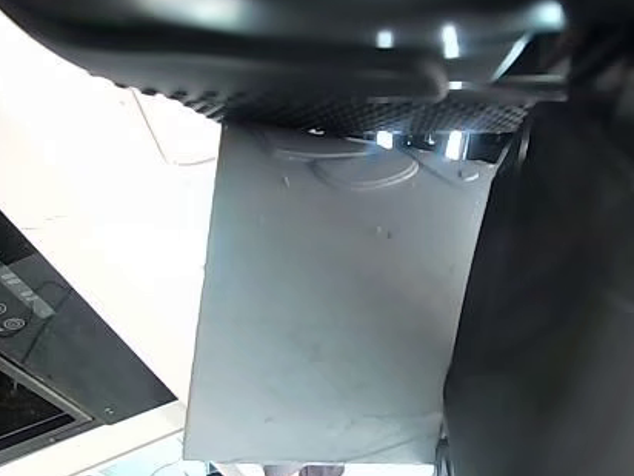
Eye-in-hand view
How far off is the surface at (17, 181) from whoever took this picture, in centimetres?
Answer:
30.8 centimetres.
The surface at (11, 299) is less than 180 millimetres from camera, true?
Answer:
No.
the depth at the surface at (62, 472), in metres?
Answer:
0.682 metres.
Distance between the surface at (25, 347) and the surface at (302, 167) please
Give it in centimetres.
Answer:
48.9 centimetres.
